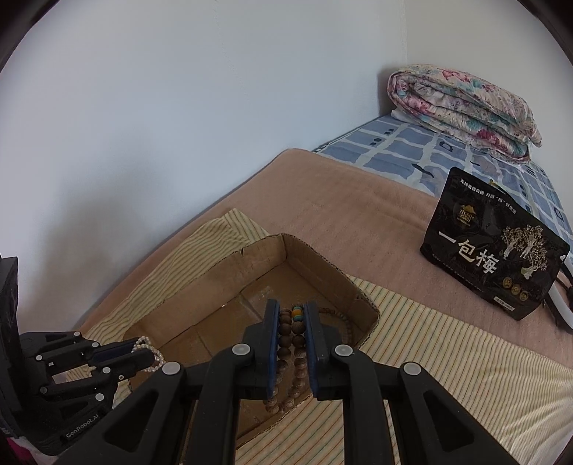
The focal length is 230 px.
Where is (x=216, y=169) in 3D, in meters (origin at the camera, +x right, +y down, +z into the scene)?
(-0.145, -0.133, 0.445)

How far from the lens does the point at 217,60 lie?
0.319 m

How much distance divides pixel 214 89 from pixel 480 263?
530 millimetres

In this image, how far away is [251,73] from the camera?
0.388 metres

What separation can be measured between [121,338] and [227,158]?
0.399m

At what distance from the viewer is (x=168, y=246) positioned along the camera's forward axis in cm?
38.4

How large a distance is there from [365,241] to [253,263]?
18.3 cm

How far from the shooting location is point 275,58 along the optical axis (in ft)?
1.331

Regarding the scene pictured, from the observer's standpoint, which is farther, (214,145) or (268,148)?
(268,148)

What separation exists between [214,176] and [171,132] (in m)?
0.139

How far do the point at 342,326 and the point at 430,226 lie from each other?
193mm

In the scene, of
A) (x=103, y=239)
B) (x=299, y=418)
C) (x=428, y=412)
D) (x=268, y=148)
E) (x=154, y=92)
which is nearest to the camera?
(x=428, y=412)

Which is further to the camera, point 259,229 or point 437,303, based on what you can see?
point 259,229

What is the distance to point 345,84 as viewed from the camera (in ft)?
2.067

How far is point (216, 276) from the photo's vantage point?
0.265 m

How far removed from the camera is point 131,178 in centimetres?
31.1

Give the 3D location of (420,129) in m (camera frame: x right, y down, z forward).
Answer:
(0.572, -0.454, 0.778)

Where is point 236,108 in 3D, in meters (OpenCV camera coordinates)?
(-0.102, -0.256, 0.410)

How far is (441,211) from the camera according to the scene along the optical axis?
267 mm

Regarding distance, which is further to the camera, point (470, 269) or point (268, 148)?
point (268, 148)

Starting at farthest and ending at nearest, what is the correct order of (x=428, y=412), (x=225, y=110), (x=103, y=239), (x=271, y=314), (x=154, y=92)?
(x=225, y=110), (x=103, y=239), (x=154, y=92), (x=271, y=314), (x=428, y=412)

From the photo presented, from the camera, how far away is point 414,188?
1.438 feet

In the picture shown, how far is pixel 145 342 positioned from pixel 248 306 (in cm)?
14.7
